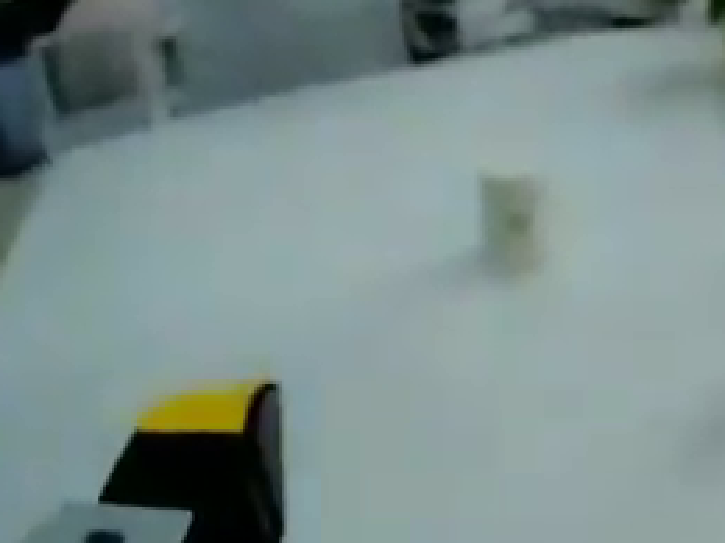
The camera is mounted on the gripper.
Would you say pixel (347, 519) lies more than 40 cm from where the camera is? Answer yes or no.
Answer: No.
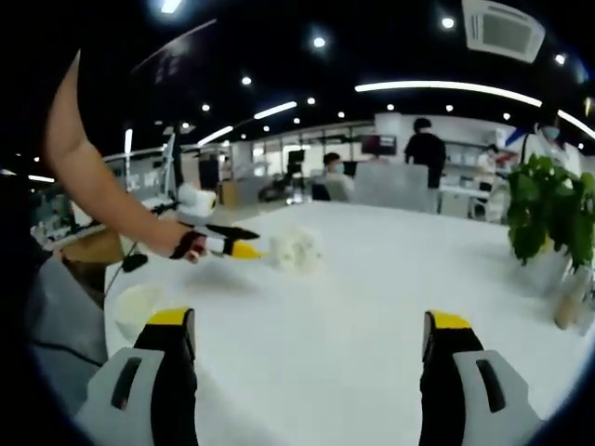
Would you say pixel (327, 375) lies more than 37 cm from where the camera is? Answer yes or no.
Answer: No.
